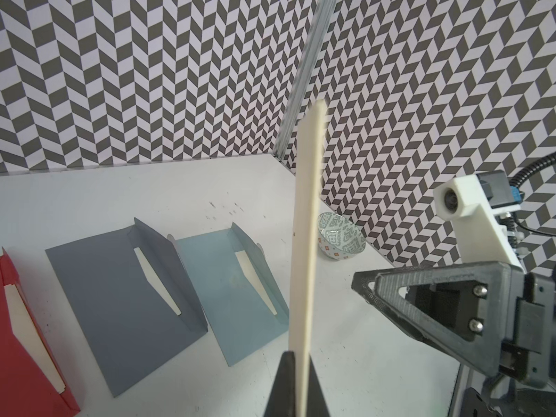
From the look of it, the spot at pixel (204, 84) is 56.5 cm from the camera.
From the look of it, the spot at pixel (257, 156) is 75.0 cm from the camera.
From the look of it, the spot at pixel (505, 166) is 44.5 cm from the camera.
From the look of it, the spot at pixel (198, 359) is 29.1 cm from the camera.
From the look of it, the spot at pixel (19, 272) is 30.5 cm from the camera.
From the look of it, the spot at pixel (130, 18) is 42.5 cm from the camera.
The depth of the spot at pixel (157, 234) is 36.1 cm.
In the real scene, the spot at pixel (19, 272) and the spot at pixel (505, 166) are separated by 79.9 cm, point to point.
